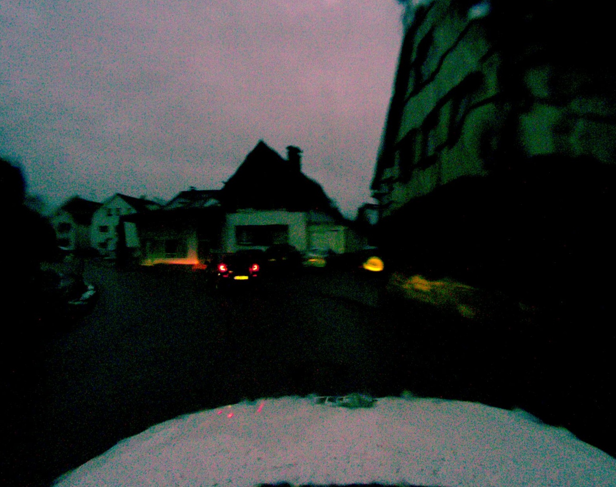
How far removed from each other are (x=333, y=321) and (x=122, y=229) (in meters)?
36.3

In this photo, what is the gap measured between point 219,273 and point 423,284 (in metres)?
8.48

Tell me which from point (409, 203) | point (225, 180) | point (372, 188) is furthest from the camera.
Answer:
point (225, 180)

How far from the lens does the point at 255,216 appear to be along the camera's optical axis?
3043 centimetres

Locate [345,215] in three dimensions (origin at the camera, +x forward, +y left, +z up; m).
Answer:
(28.55, -2.88, 2.01)

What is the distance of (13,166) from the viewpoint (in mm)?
9999

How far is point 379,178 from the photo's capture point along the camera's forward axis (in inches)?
1051

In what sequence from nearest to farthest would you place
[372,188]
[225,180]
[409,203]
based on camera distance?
[409,203], [372,188], [225,180]

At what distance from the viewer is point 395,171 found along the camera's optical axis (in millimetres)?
12852

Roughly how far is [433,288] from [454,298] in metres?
1.18

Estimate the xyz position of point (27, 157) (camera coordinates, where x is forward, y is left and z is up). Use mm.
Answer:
(9612, 6490, 1965)

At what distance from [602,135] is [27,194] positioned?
1205cm

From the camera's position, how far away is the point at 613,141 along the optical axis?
628cm

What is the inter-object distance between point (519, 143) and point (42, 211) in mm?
10745

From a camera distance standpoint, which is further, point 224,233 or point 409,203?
point 224,233

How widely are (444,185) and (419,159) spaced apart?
2064 millimetres

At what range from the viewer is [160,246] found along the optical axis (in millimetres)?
35329

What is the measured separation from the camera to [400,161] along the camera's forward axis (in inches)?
491

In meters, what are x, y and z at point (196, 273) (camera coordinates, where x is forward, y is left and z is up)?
(32.86, 9.11, -2.47)

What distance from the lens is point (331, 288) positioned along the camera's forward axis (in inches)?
583

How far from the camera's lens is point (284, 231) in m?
29.9
